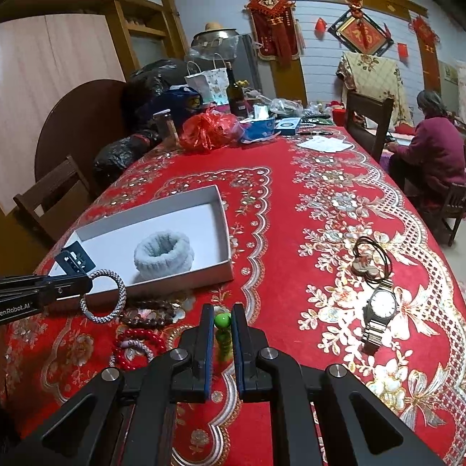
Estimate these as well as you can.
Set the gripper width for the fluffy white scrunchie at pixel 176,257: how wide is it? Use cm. 7.4 cm
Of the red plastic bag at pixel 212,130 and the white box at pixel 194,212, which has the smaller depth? The white box
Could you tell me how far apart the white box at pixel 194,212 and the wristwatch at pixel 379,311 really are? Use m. 0.339 m
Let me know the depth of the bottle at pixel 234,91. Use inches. 30.9 in
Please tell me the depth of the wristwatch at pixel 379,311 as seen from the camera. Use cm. 17.5 cm
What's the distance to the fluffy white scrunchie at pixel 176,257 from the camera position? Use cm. 26.3 cm
